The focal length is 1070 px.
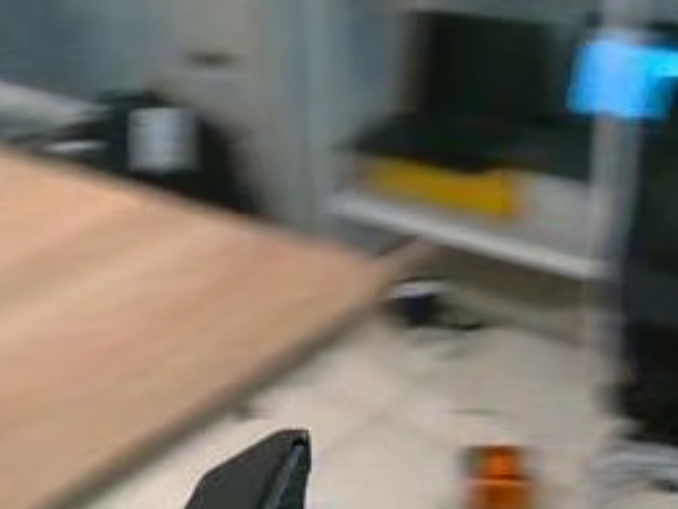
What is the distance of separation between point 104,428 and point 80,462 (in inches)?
0.72

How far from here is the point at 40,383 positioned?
0.39 meters

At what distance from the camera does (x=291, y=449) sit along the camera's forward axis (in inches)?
4.07

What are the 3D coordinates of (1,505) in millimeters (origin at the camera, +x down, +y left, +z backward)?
(77, 102, -329)

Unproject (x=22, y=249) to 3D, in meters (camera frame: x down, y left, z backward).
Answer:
(-0.002, 0.143, -0.501)

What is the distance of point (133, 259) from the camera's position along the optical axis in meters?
0.48

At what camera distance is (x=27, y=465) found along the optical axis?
0.35m

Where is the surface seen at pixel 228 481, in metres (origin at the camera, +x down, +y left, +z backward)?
(0.020, 0.010, -0.096)

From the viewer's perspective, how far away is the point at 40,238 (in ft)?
1.67

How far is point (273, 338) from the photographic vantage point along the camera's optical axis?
40.1 cm

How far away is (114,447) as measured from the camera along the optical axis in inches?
13.76

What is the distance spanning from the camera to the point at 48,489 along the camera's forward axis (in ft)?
1.09

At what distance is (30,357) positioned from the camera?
410 mm
